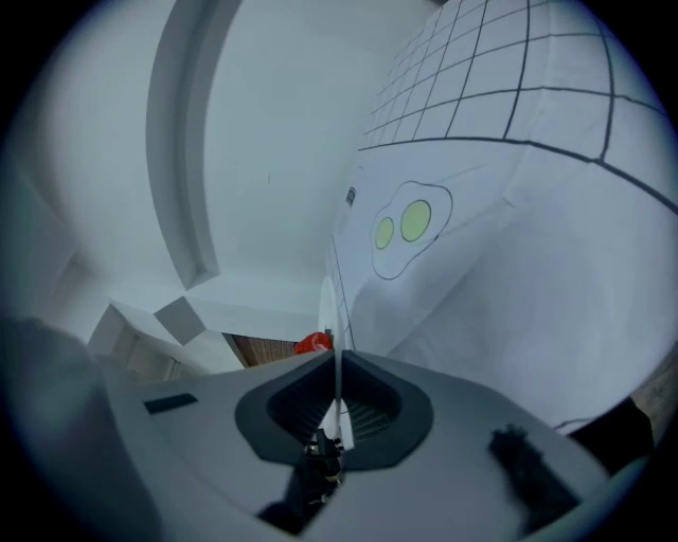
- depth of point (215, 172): 17.6 inches.
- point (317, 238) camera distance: 27.0 inches.
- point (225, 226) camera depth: 23.3 inches.
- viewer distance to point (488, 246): 2.8 inches.
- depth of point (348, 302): 11.7 inches.
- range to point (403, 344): 5.0 inches.
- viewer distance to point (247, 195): 20.7 inches.
